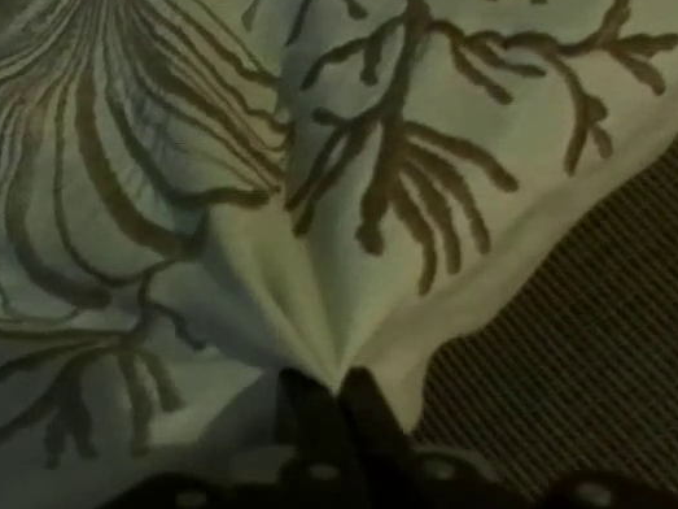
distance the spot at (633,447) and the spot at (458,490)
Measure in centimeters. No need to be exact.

Roughly 36 cm.

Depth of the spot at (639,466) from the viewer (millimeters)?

Roughly 459 mm.

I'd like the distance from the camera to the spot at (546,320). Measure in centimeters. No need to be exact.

Roughly 49 cm.

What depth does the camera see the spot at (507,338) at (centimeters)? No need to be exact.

Roughly 49 cm.

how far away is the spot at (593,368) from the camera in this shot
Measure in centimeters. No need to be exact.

Roughly 48 cm.

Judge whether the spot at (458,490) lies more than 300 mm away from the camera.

Nope.

